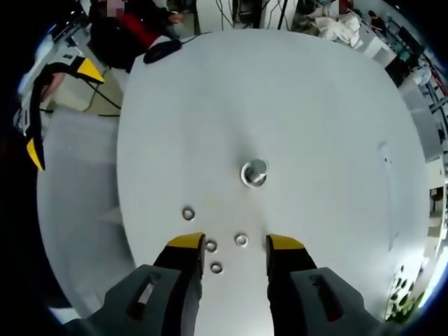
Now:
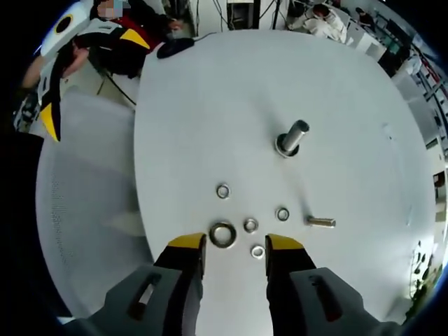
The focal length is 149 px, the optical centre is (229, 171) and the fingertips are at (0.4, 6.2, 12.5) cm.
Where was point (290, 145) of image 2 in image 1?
[256, 177]
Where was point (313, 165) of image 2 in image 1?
[281, 196]
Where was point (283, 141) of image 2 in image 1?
[246, 173]
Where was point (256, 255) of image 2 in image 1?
[216, 272]
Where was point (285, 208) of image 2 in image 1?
[245, 235]
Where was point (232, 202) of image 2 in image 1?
[195, 224]
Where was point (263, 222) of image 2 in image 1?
[222, 245]
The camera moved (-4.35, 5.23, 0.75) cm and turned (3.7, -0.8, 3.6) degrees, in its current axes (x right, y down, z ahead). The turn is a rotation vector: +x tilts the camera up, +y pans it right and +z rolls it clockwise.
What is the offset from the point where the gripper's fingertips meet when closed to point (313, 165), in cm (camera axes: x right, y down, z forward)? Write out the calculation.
In image 1: (281, 196)
Lens distortion: large, but it has little effect on this depth
Corrected for the turn = (281, 196) rotated by (-3.7, 0.8, -3.6) degrees = (286, 203)
Shift in y = 203 - 165 = 38 px
Pixels from centre = 203 - 171 = 32 px
Depth = (focal length * move down - pixels from centre * move ahead) / shift = (149 * 5.23 - 32 * 0.75) / 38 = (779.27 - 24) / 38 = 755.27 / 38 = 19.9 cm
Right of the camera: about 12.7 cm
Down from the camera: about -0.9 cm
From the fingertips = (right, down, depth) - fingertips = (12.7, -0.9, 19.9) - (0.4, 6.2, 12.5) = (12.3, -7.1, 7.4) cm
Between the fingers? no
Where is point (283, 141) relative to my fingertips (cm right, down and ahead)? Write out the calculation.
In image 1: (246, 173)
Lens distortion: small
Corrected for the turn = (246, 173) rotated by (-3.7, 0.8, -3.6) degrees = (249, 182)
Shift in y = 182 - 141 = 41 px
Pixels from centre = 182 - 171 = 11 px
Depth = (focal length * move down - pixels from centre * move ahead) / shift = (149 * 5.23 - 11 * 0.75) / 41 = (779.27 - 8.25) / 41 = 771.02 / 41 = 18.8 cm
Right of the camera: about 7.2 cm
Down from the camera: about -4.1 cm
From the fingertips = (right, down, depth) - fingertips = (7.2, -4.1, 18.8) - (0.4, 6.2, 12.5) = (6.8, -10.3, 6.3) cm
Between the fingers? no
